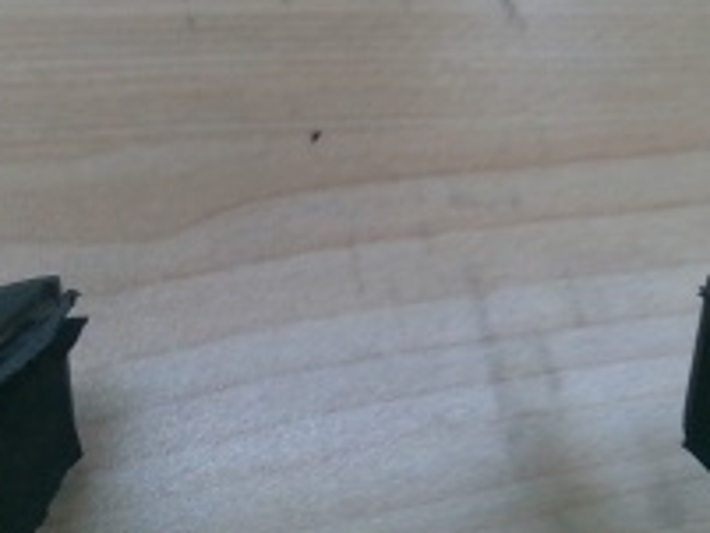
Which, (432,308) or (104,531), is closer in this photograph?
(104,531)

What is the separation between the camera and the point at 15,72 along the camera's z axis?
130 mm

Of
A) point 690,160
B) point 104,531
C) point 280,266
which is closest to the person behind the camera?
point 104,531

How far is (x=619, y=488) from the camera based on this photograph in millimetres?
117

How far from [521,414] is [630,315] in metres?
0.03

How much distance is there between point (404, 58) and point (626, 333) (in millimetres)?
65

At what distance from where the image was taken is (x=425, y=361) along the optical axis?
0.12 meters

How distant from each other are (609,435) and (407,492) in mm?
34

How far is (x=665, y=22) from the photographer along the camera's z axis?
0.542 feet

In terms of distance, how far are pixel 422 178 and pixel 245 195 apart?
3.1cm

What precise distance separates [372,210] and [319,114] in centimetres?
2.1

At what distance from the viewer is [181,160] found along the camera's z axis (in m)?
0.13

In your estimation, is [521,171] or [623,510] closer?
[623,510]

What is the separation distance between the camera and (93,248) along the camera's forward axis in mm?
118

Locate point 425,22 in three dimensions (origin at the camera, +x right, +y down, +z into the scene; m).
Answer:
(0.014, -0.048, 0.153)

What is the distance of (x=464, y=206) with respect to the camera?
13.5 cm

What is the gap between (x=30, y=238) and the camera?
11.7 centimetres

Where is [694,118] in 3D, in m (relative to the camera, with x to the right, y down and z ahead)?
(0.066, -0.029, 0.154)

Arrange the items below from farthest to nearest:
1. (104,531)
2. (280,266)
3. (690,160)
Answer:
(690,160) → (280,266) → (104,531)

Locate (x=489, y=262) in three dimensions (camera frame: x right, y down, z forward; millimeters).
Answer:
(22, -1, 131)

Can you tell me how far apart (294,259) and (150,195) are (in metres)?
0.03

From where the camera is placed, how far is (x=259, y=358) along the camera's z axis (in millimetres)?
116

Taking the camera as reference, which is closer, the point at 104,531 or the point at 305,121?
the point at 104,531
